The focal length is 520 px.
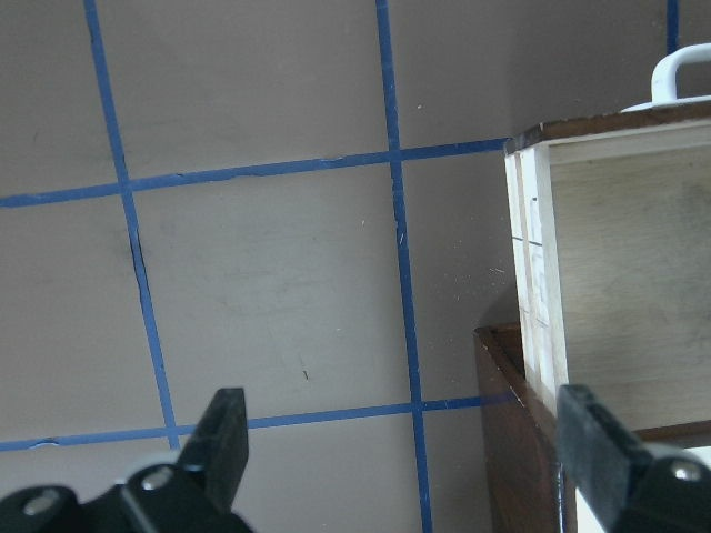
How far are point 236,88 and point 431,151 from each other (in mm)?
174

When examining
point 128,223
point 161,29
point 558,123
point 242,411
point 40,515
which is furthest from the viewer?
point 128,223

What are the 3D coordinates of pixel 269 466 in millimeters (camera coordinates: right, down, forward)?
(-92, 196, 505)

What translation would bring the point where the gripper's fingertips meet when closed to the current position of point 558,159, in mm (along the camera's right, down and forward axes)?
(111, -106, 170)

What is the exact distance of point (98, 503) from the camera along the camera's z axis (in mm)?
100

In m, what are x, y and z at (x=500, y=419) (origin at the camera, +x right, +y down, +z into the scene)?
(0.106, 0.121, 0.407)

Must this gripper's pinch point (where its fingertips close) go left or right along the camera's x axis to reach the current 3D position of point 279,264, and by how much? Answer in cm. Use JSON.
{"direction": "left", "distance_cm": 8.8}

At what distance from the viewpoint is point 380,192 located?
0.454 m

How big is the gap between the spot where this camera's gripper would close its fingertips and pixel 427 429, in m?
0.361

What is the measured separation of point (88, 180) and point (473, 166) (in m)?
0.335

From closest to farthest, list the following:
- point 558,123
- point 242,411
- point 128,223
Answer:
1. point 242,411
2. point 558,123
3. point 128,223

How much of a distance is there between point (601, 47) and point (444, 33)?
0.429 feet

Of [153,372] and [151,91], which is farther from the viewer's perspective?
[153,372]

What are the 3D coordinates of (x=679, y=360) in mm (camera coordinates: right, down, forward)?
(211, 64, 348)

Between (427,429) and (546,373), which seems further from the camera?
(427,429)

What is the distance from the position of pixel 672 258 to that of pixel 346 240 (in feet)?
0.823

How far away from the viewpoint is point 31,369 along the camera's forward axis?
0.485 m

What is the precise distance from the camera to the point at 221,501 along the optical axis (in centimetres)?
11.2

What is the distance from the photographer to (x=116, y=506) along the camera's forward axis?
0.309 feet

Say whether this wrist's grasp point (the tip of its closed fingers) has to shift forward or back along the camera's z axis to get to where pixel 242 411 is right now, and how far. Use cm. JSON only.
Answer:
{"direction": "back", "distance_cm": 2.0}

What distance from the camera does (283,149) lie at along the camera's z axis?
0.447 m

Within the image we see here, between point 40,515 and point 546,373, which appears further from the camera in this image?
point 546,373

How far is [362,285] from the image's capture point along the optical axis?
0.470m

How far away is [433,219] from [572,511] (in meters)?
0.253

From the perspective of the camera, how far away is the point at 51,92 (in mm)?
437

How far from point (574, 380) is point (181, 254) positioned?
33.8 centimetres

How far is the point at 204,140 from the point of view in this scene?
0.445 m
